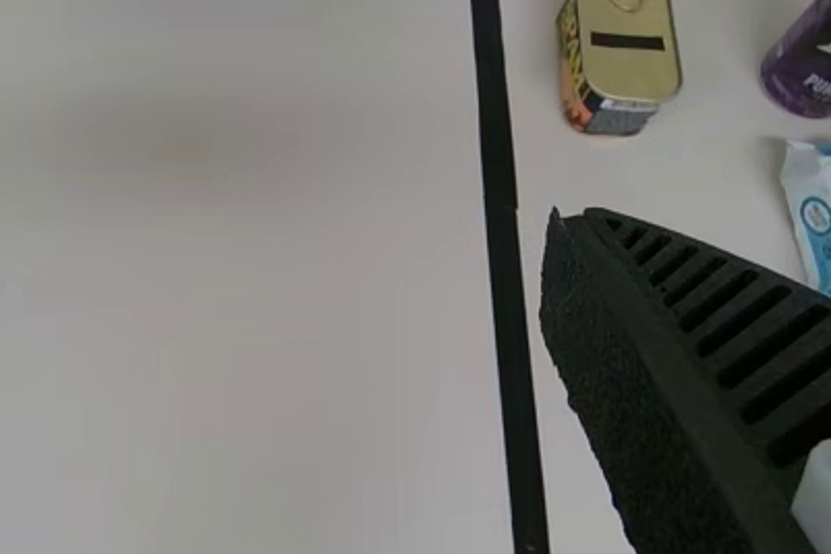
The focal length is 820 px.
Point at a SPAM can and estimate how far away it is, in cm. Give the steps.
Location: (614, 25)
Edge pixels: (561, 47), (675, 42)
Size in the image = √((675 - 561)² + (47 - 42)²) = 114 px
True size ≈ 6.4 cm
Distance = focal length · true size / size in the image = 820 · 6.4 / 114 = 46.0 cm
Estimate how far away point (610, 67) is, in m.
0.457
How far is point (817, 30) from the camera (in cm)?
45.3
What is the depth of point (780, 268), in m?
0.461
